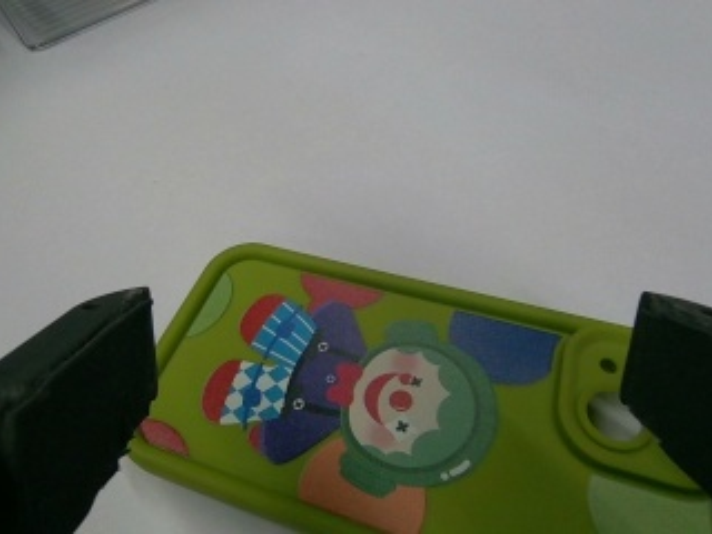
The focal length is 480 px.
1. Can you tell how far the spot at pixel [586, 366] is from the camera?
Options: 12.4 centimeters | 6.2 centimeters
12.4 centimeters
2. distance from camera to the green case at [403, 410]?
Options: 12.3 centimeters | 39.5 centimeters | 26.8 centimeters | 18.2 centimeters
12.3 centimeters
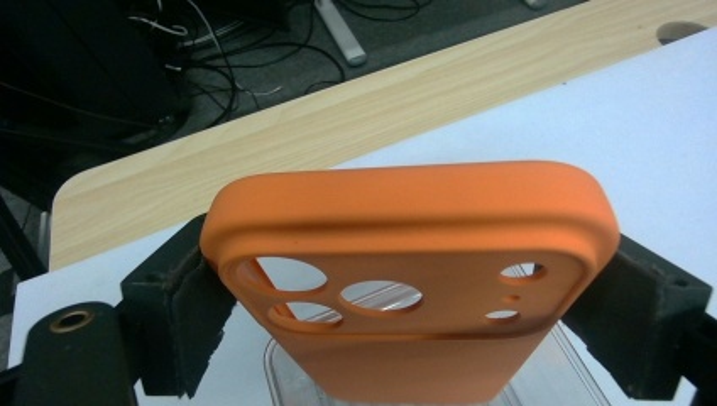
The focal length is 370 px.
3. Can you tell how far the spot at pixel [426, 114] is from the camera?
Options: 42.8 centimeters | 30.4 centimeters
30.4 centimeters
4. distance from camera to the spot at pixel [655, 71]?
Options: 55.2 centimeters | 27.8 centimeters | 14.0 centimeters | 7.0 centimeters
27.8 centimeters
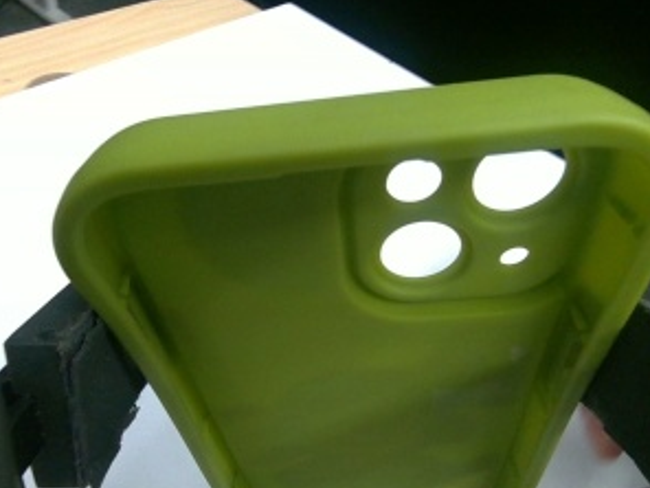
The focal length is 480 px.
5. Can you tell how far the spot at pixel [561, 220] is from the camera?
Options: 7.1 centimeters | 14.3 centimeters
7.1 centimeters
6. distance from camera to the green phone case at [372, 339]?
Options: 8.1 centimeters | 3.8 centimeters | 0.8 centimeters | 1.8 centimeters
8.1 centimeters
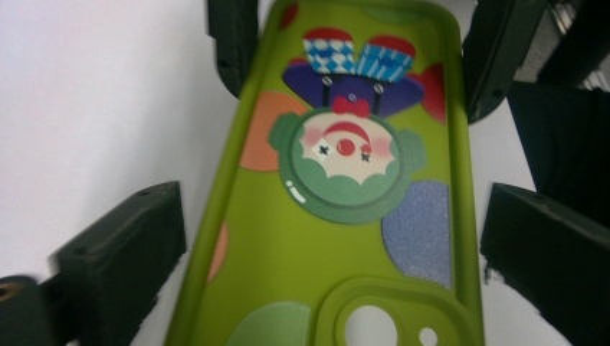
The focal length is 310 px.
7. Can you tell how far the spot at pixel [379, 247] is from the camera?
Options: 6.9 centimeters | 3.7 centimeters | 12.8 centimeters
6.9 centimeters
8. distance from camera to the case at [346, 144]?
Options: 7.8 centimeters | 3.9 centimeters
7.8 centimeters
